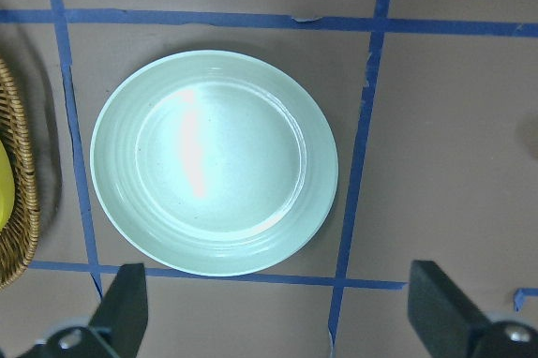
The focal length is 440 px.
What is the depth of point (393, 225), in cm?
38.8
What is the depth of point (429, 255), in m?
0.399
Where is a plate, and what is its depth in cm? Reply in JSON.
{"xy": [214, 156], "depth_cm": 36.2}
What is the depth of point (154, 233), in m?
0.386
